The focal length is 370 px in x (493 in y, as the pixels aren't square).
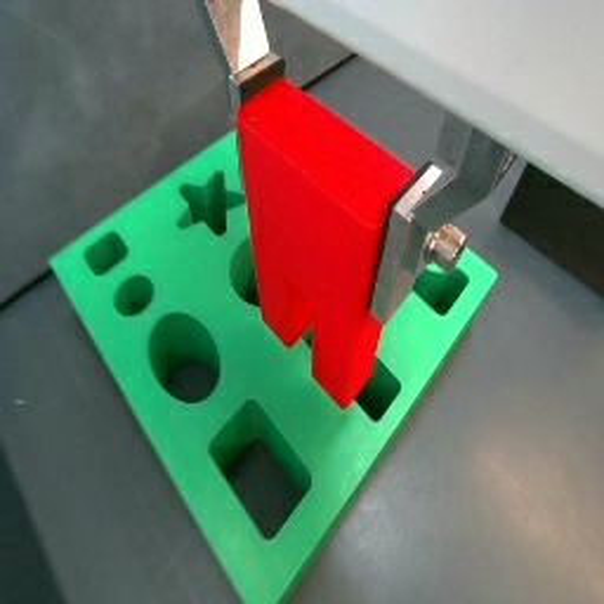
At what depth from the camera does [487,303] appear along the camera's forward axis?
0.31m

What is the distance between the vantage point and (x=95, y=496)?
0.24 metres

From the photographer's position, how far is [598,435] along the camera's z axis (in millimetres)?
261

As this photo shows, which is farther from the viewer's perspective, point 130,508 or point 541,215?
point 541,215

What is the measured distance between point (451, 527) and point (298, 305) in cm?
15.0

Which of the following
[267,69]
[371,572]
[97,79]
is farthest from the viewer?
[97,79]

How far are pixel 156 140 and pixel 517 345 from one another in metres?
0.35

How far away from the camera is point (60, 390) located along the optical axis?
0.27 m

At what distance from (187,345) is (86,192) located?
0.15 meters

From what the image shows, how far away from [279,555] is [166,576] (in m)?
0.08

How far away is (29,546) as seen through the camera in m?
0.21

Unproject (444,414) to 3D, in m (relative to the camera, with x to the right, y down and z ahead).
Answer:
(0.108, 0.059, 0.266)

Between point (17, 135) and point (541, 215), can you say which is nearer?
point (17, 135)

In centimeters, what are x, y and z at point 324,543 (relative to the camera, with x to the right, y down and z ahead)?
(1.8, 10.8, 22.2)

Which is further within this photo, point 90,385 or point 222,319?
point 90,385

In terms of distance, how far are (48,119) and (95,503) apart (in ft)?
0.77

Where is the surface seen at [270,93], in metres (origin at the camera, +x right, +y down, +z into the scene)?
(-0.009, -0.059, 0.138)

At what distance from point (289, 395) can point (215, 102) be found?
271 millimetres

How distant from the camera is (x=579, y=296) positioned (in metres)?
0.32

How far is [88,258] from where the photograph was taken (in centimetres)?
26.6

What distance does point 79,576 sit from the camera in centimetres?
21.5

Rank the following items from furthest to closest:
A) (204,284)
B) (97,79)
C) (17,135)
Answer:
(97,79), (17,135), (204,284)

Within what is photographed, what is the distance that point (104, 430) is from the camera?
0.841ft
